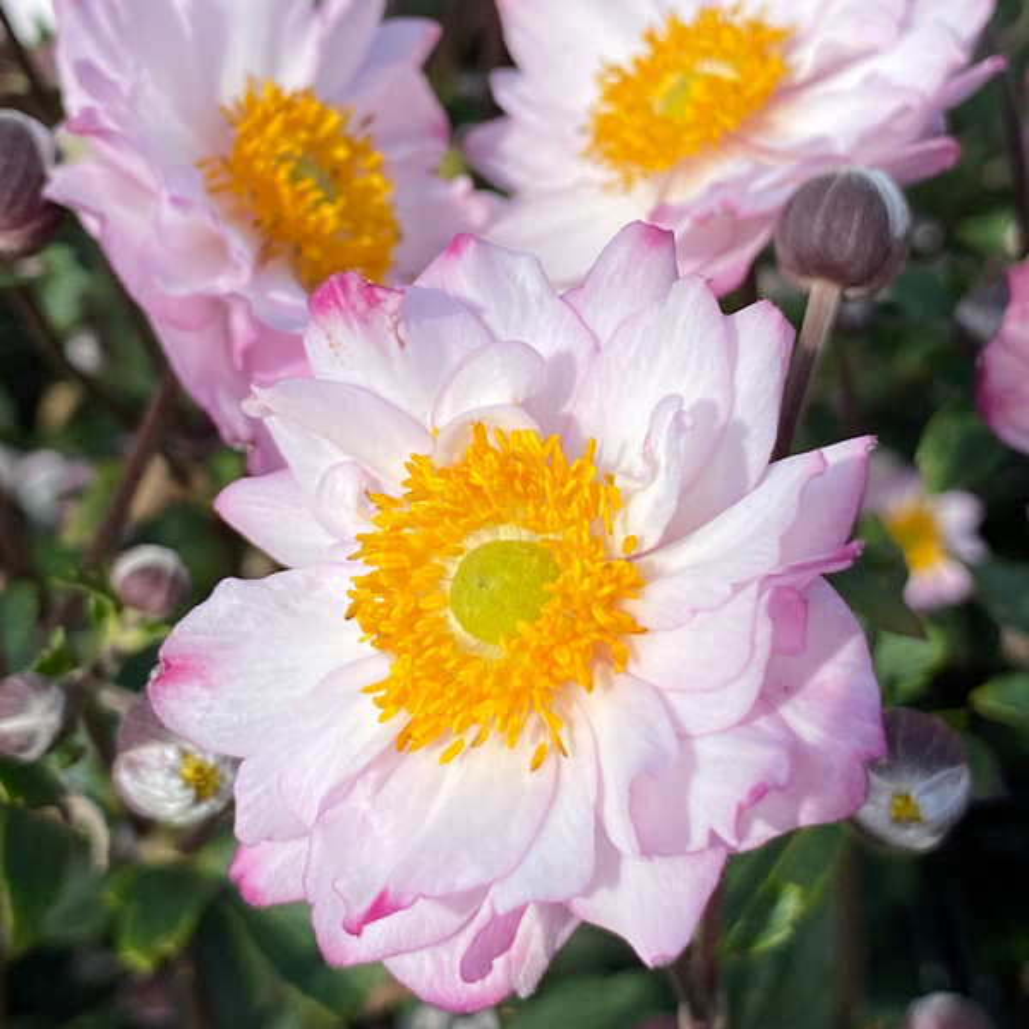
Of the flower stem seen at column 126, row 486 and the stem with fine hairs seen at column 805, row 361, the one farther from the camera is the flower stem.
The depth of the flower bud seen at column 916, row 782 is 6.8 inches.
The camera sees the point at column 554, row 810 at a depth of 6.2 inches.
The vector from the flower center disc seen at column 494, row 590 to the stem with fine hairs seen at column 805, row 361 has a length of 1.3 inches.
